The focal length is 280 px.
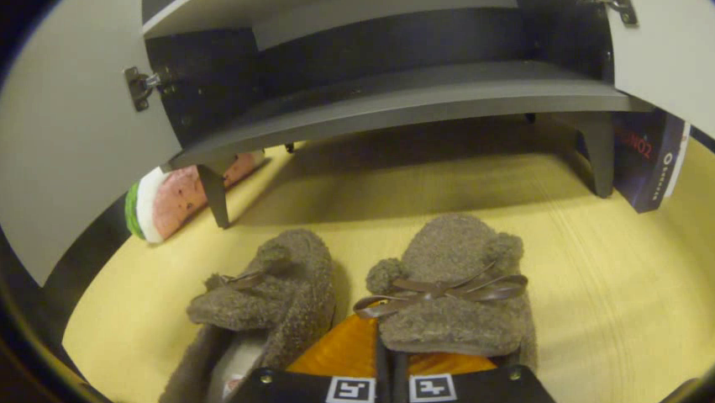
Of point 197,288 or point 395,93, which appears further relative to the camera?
point 197,288

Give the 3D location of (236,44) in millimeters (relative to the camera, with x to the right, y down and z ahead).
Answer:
(-221, -302, 356)

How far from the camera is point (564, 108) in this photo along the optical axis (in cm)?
14.4

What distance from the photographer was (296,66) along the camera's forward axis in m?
0.43

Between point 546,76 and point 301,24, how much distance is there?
0.41 metres

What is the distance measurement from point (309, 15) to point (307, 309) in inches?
19.29

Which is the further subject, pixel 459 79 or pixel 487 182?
pixel 487 182

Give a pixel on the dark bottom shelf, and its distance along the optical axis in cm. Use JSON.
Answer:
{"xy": [403, 107], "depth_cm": 18.5}

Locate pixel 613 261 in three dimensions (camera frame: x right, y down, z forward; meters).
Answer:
(0.201, 0.058, 0.136)

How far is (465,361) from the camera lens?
0.260 feet

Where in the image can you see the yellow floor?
(630, 288)

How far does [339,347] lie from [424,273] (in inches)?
2.39

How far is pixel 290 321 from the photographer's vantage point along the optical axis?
131 mm

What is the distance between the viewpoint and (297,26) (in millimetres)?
376

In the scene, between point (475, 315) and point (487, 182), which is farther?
point (487, 182)

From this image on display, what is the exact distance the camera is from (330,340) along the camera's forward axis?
0.10 meters

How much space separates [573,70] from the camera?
0.20 m

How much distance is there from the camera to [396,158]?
1.197ft

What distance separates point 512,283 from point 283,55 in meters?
0.51
